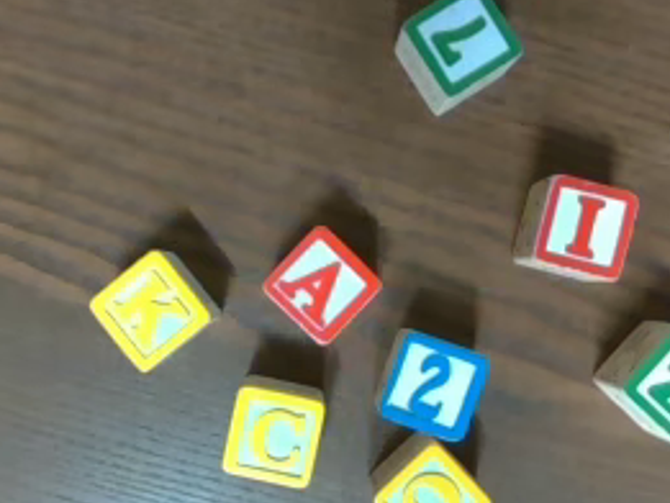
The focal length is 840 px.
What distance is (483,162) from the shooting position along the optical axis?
309 mm

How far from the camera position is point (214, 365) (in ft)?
0.997

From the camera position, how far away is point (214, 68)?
12.11 inches

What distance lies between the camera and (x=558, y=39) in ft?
1.022

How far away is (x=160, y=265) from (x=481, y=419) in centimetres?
12.9

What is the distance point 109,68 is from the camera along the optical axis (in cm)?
30.7

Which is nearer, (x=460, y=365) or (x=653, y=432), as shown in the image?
(x=460, y=365)

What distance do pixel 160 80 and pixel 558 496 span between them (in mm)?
211

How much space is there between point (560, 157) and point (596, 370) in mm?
79

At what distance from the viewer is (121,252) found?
0.304 m

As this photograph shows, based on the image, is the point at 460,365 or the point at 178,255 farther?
the point at 178,255

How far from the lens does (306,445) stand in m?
0.274

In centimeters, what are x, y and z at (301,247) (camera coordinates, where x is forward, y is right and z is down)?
(27.6, -1.1, -0.1)

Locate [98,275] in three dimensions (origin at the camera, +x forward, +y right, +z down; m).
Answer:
(0.304, -0.087, 0.009)

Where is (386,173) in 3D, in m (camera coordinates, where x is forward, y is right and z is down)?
(0.308, 0.018, -0.028)

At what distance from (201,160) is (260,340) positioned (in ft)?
0.227

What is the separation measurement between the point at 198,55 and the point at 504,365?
159 millimetres

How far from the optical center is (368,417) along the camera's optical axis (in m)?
0.305

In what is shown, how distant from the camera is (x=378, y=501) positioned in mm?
276

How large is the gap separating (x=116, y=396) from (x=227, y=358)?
0.043 m
